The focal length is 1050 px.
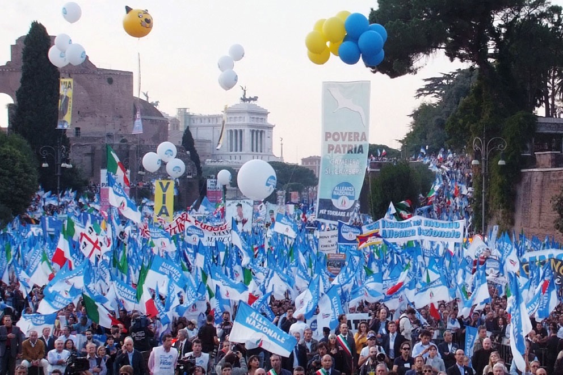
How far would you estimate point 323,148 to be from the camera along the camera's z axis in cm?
1630

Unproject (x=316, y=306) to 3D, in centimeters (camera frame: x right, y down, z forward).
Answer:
(47, 157, 1379)

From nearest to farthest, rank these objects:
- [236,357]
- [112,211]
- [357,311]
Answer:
[236,357], [357,311], [112,211]

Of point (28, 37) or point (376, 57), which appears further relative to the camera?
point (28, 37)

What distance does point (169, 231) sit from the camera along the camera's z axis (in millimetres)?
27094

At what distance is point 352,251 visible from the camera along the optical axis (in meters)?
20.3

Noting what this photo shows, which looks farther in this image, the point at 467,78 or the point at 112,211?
the point at 467,78

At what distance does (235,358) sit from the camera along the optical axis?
1033 cm

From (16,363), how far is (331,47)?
863 cm

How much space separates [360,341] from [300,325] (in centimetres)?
76

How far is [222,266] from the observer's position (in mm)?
19062

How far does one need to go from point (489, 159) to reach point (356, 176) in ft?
74.7

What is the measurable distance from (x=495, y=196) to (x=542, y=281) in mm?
22830

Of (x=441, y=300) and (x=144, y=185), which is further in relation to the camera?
(x=144, y=185)

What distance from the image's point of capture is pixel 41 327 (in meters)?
12.8

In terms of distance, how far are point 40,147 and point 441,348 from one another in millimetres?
49630

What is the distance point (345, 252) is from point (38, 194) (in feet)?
127

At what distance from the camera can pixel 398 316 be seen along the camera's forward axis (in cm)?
1538

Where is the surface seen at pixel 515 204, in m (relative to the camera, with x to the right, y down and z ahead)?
(8.30, 0.60, 37.25)

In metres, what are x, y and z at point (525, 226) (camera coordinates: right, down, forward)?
(8.47, 1.34, 36.34)

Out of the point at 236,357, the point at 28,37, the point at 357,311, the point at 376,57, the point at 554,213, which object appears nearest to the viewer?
the point at 236,357

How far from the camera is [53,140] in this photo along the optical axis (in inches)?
2343

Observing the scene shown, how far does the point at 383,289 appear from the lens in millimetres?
16062
